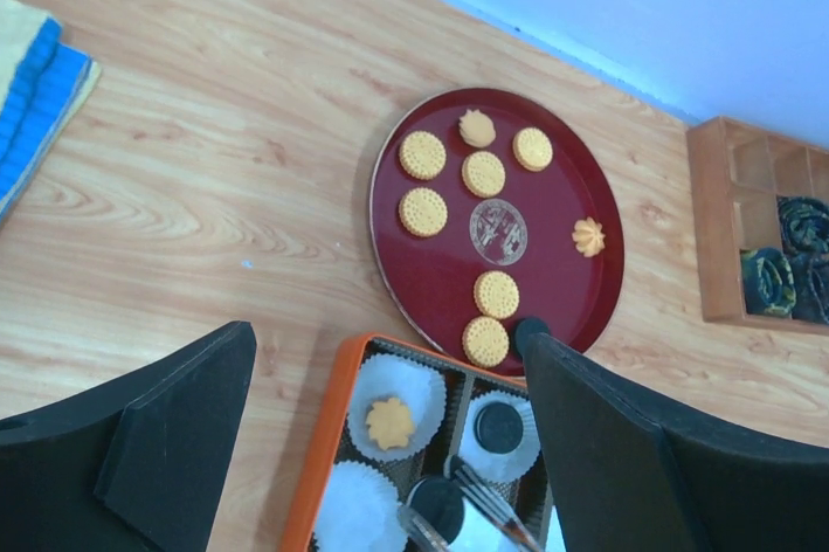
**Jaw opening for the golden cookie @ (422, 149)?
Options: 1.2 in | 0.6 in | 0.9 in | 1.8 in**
1.8 in

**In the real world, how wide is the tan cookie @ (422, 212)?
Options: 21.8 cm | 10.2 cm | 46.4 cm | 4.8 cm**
4.8 cm

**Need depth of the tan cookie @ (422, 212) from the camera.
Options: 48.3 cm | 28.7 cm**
48.3 cm

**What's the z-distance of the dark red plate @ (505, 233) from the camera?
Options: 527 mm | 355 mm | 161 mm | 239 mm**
527 mm

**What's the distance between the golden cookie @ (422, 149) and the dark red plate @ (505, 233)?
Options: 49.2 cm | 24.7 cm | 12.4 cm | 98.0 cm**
12.4 cm

